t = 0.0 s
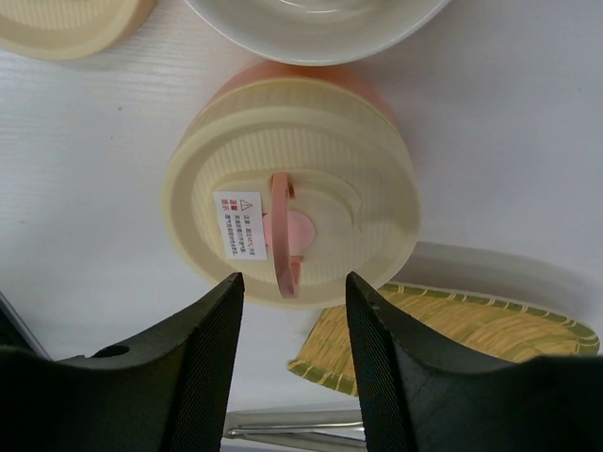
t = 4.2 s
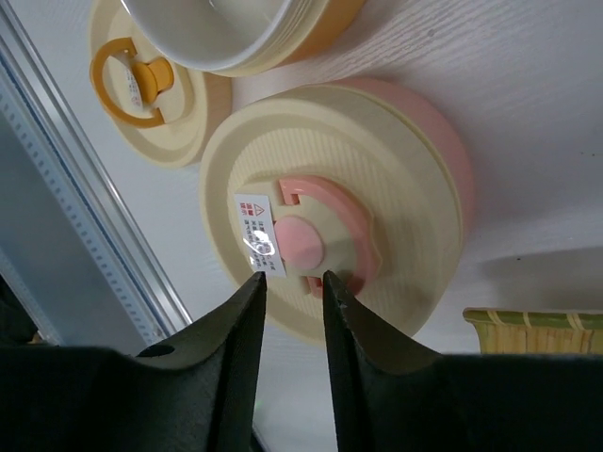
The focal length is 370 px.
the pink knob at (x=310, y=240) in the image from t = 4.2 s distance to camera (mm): 149
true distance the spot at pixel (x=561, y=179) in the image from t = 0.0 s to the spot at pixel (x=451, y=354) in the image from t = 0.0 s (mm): 193
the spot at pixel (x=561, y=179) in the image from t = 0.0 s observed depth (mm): 212
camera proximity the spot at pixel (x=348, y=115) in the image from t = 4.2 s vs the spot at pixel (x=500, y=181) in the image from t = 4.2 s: spot at pixel (x=348, y=115) in the image from t = 4.2 s
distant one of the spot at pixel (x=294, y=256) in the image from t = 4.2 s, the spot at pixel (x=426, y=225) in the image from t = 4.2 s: spot at pixel (x=294, y=256) in the image from t = 4.2 s
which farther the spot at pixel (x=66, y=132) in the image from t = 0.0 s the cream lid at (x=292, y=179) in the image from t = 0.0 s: spot at pixel (x=66, y=132) in the image from t = 0.0 s
